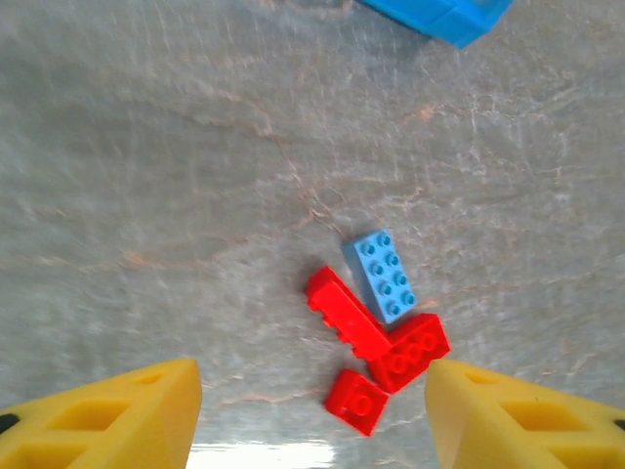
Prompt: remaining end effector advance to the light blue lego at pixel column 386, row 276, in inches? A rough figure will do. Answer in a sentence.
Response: The light blue lego at pixel column 386, row 276 lies ahead of the gripper tips, along the gripper axis, by 7 inches.

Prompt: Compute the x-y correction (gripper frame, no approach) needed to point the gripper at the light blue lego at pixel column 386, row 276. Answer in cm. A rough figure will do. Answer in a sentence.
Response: The gripper should go 5 centimeters to the right and 8 centimeters down.

